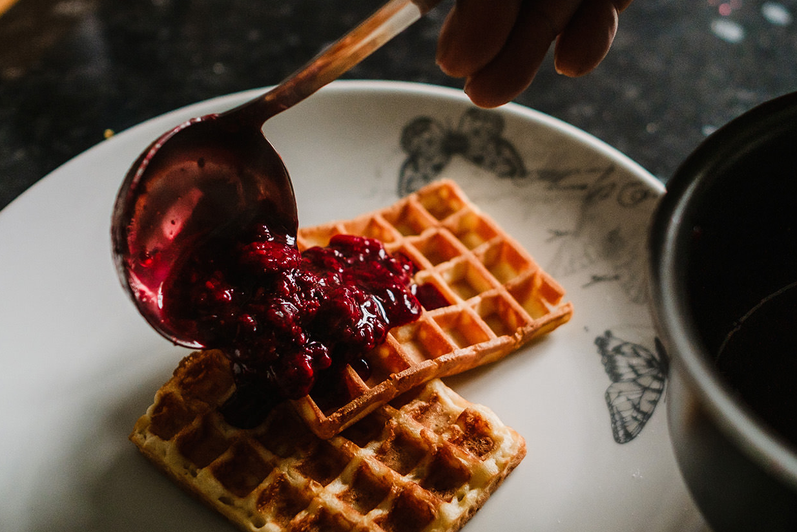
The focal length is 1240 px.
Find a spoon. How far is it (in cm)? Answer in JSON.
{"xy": [242, 157], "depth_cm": 37.6}
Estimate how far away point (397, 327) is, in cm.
39.9
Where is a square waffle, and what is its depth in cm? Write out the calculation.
Pixel: (334, 481)
Edges: (132, 439), (481, 505)
Span in pixels = √((481 − 132)² + (505 − 439)²) = 355 px
Actual span ≈ 10.5 cm
Distance = focal length × actual span ÷ span in pixels = 1240 × 10.5 ÷ 355 = 36.7 cm
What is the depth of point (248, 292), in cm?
36.6
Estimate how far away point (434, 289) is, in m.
0.416
